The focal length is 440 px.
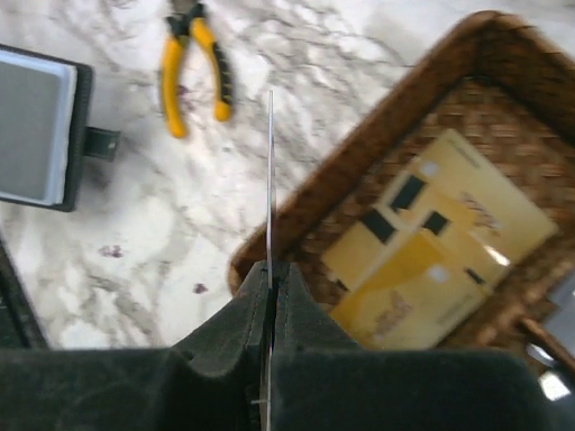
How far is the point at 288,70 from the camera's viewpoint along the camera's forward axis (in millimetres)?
314

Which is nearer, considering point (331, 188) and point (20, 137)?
point (331, 188)

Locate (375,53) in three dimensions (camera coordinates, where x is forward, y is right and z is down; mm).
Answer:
(295, 60, -110)

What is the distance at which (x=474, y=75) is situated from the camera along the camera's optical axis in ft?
0.885

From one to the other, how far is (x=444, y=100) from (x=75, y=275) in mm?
306

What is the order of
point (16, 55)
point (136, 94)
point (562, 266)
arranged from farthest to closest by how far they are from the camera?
point (136, 94)
point (16, 55)
point (562, 266)

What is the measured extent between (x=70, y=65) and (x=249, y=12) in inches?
5.21

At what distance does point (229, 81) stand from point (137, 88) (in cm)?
8.6

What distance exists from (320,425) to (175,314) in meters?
0.310

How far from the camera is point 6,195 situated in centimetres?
29.7

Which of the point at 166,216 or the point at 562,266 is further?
the point at 166,216

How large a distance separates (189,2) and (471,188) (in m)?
0.246

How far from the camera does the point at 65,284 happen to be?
0.358 m

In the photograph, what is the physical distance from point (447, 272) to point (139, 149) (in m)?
0.244

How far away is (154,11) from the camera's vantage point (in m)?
0.358

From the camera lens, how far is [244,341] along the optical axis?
82mm

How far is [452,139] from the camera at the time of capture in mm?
270

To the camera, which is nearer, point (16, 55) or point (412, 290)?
point (412, 290)

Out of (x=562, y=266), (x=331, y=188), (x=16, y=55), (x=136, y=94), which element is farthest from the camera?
(x=136, y=94)

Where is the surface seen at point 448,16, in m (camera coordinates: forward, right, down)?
(0.282, 0.105, -0.130)

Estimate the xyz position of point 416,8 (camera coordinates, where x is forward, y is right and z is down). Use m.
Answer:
(0.289, 0.086, -0.138)

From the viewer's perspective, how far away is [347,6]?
305mm

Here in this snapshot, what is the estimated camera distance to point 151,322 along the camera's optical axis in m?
0.329
